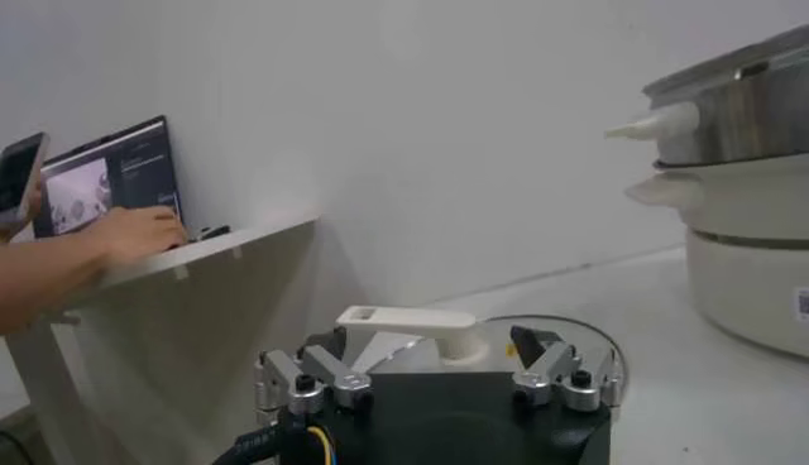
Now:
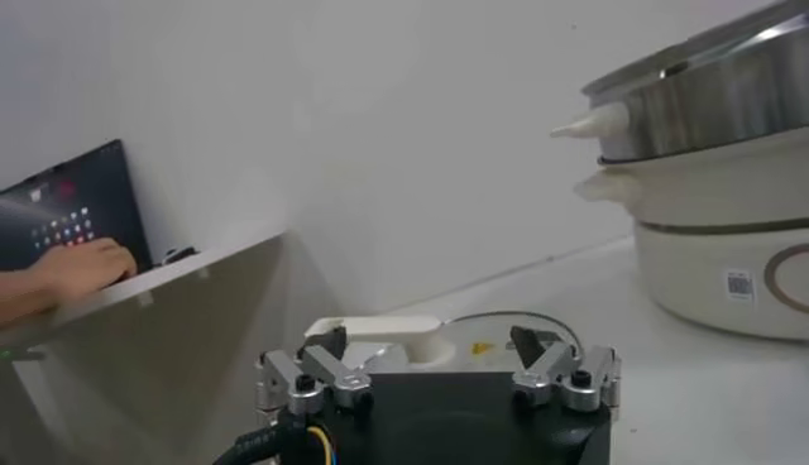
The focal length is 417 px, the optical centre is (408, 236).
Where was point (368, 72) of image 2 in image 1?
[414, 63]
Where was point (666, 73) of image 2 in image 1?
[742, 74]
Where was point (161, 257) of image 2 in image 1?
[197, 233]
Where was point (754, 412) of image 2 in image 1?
out of view
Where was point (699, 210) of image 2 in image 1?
[768, 221]
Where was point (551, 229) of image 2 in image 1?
[589, 235]
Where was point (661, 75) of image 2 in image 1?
[736, 76]
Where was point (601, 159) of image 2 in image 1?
[657, 163]
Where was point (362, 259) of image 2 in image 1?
[392, 251]
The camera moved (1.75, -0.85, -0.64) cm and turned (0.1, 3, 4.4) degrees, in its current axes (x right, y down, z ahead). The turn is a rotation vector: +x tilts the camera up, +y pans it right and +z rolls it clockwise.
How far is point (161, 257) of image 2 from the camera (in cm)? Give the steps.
Same point in image 1: (197, 233)
Lens distortion: small
Without the rotation = (197, 233) rotated by (-0.1, -3, -4.4) degrees = (169, 251)
Parallax in x = 169 - 161 = 8 px, too small to triangulate
Estimated depth ≈ 79.6 cm
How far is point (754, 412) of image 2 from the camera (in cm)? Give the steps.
Same point in image 1: out of view, so can't triangulate
Estimated depth ≈ 25.5 cm
